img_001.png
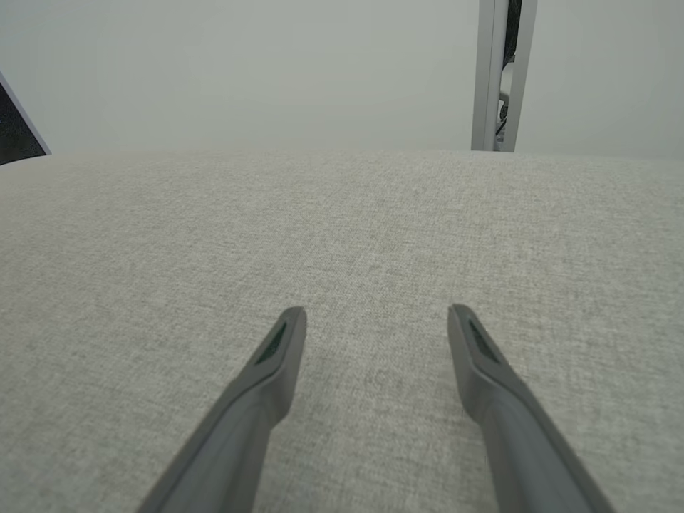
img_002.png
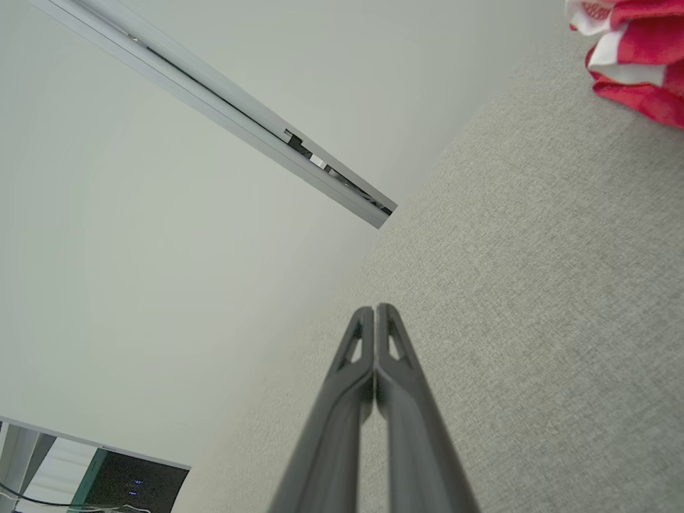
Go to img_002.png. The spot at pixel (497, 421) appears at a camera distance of 155 millimetres.
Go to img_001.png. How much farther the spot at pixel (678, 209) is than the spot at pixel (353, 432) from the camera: 58 millimetres.
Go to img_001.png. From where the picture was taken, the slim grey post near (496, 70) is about 426 millimetres away.
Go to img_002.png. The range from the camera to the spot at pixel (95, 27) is 456 millimetres.
